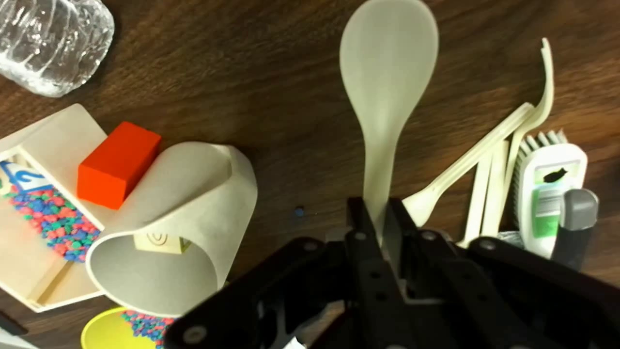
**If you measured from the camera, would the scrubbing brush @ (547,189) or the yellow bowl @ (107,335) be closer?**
The scrubbing brush.

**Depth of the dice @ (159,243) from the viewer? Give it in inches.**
Approximately 10.1 inches.

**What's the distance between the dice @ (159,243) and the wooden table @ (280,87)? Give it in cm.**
Approximately 14.1 centimeters.

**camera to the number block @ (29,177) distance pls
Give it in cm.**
Approximately 25.6 centimeters.

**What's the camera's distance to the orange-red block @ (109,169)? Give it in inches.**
Approximately 8.9 inches.

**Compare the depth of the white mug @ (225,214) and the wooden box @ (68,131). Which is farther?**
The wooden box.

